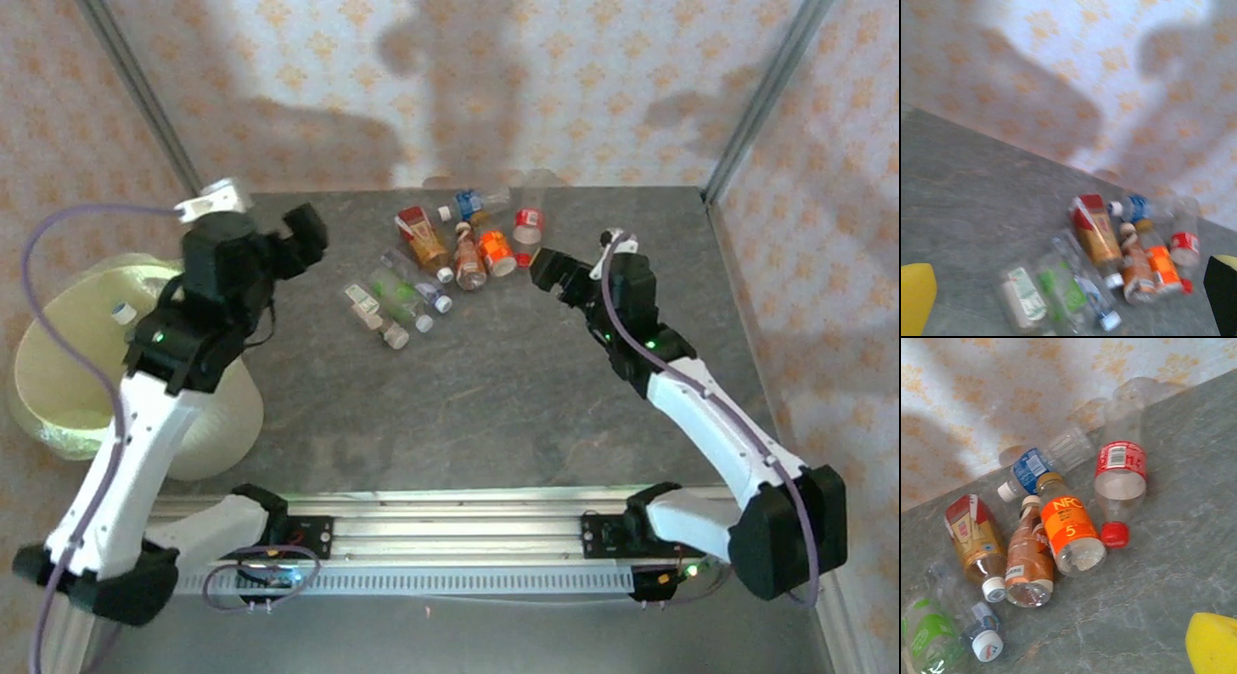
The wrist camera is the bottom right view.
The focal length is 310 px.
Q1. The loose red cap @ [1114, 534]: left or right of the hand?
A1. right

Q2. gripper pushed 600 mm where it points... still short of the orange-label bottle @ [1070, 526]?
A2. nope

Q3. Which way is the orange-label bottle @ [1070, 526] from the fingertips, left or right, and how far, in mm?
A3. right 43 mm

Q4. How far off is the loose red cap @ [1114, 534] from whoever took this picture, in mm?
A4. 333 mm

